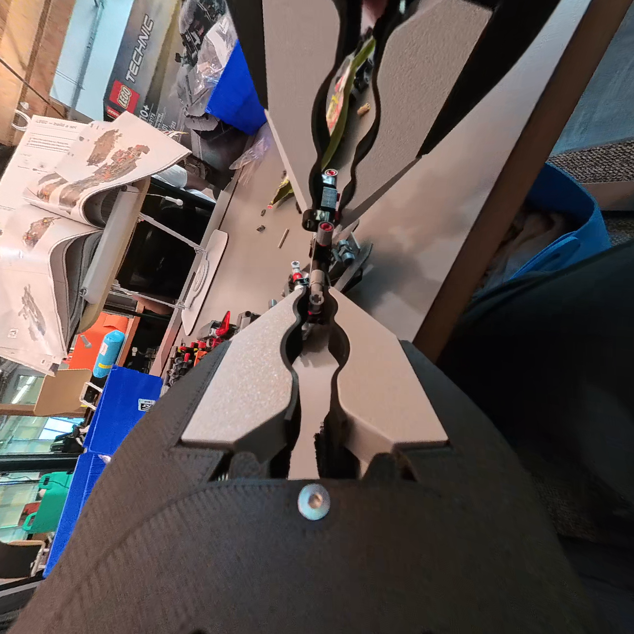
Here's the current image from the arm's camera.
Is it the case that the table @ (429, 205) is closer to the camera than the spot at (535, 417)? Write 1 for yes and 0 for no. 1
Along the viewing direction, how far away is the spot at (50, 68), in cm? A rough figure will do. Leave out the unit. 461
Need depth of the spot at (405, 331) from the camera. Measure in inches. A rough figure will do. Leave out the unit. 6
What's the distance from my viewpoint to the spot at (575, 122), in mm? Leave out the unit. 740
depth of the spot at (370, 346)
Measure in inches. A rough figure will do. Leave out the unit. 4
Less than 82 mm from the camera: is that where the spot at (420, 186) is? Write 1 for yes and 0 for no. 0
